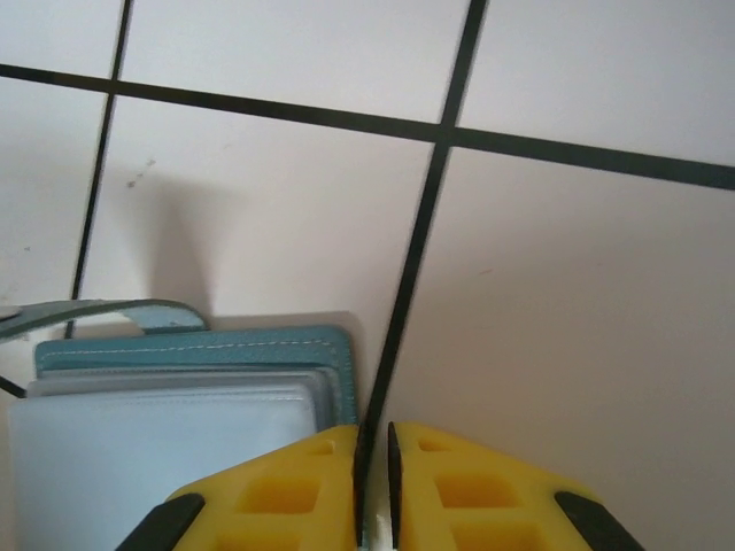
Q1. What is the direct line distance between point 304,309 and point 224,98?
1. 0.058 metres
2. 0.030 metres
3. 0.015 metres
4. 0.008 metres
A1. 1

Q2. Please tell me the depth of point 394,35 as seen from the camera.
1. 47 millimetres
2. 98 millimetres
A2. 2

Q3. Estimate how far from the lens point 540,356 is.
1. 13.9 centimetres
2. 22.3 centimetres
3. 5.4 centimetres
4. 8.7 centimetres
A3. 4

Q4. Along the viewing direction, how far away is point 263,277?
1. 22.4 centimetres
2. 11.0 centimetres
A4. 2

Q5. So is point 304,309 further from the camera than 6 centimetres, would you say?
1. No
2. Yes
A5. 2

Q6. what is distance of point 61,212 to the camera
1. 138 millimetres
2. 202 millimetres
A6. 1

